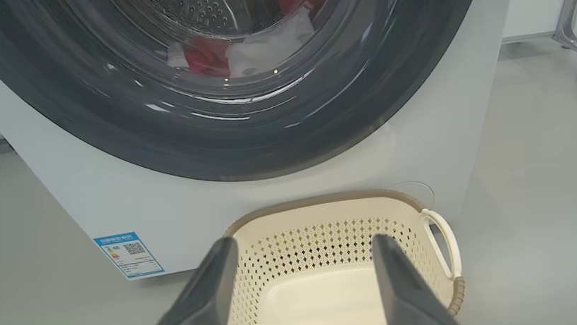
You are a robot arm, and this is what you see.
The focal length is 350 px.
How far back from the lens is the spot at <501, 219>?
The depth is 57.4 centimetres.
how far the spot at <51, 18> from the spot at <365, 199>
About 39.4 centimetres apart.
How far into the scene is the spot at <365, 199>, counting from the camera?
46.7 centimetres, roughly.
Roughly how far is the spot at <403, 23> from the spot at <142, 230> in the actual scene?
~43.4 centimetres
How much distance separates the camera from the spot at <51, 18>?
Roughly 34.2 centimetres.
